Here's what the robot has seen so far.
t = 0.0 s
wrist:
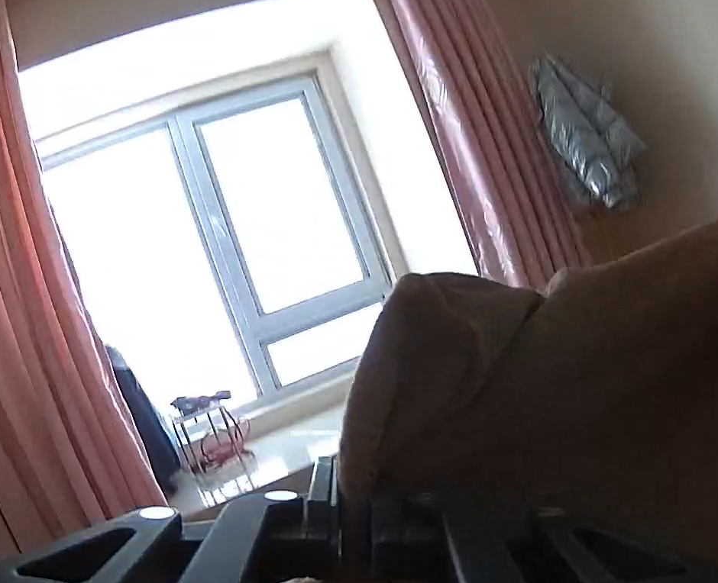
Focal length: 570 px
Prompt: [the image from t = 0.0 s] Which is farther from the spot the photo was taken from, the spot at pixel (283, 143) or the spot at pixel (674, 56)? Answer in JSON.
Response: {"value": "spot at pixel (283, 143)"}

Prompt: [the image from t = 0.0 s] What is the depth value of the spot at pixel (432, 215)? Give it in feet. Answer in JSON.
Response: {"value_ft": 8.5}

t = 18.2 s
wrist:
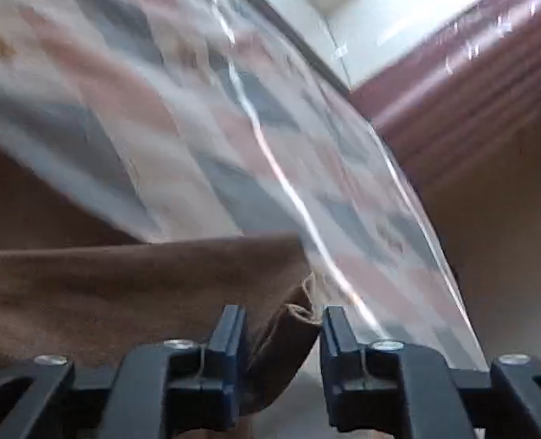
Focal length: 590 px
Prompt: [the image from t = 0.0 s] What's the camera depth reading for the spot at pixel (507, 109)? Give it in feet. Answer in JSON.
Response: {"value_ft": 7.7}

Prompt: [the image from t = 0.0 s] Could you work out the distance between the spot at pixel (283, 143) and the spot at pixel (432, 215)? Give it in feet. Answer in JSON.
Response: {"value_ft": 2.6}

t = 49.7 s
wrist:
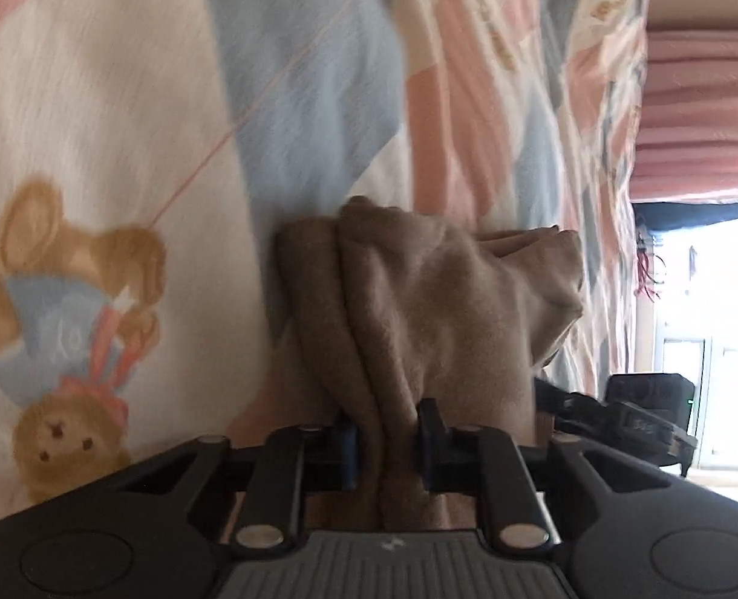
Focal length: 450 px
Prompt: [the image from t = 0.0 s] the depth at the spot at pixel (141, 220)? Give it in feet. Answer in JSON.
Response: {"value_ft": 8.1}

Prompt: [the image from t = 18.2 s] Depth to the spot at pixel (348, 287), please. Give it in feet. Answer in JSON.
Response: {"value_ft": 2.4}

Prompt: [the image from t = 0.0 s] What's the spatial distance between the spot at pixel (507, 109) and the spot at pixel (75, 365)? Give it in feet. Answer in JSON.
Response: {"value_ft": 6.4}

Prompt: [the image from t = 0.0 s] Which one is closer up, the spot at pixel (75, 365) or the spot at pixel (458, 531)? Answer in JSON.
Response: {"value": "spot at pixel (458, 531)"}

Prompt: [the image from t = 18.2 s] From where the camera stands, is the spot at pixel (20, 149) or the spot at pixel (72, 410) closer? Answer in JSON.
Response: {"value": "spot at pixel (72, 410)"}

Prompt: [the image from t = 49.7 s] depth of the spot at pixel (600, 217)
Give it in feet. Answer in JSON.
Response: {"value_ft": 2.0}

